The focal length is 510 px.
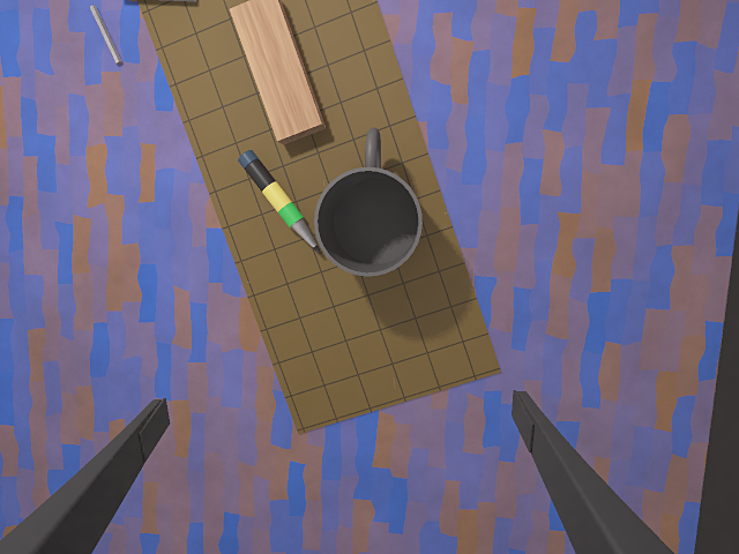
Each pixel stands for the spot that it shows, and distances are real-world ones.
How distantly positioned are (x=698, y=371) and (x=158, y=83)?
58.7cm

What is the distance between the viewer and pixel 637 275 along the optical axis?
476mm

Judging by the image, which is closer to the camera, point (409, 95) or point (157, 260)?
point (409, 95)

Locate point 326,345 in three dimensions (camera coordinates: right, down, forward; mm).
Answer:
(-43, 69, 509)

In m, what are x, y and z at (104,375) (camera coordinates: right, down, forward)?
(-0.280, 0.104, 0.537)

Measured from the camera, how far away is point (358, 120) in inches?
18.96

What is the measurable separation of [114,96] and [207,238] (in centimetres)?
16.6

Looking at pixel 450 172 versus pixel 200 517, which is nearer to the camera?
pixel 450 172

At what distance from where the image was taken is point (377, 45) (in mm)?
472

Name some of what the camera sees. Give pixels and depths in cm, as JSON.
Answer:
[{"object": "marker", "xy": [276, 196], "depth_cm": 48.0}, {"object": "block", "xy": [277, 69], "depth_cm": 46.0}, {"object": "mug", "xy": [368, 217], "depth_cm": 48.7}]

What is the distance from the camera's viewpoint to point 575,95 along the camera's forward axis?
46.3 cm

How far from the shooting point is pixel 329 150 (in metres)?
0.487

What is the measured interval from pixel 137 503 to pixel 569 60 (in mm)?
624

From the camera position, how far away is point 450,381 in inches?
19.76

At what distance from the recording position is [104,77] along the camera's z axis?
19.72 inches

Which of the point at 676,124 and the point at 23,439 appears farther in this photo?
the point at 23,439

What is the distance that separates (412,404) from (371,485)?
97 mm

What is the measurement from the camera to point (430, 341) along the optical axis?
1.638 feet
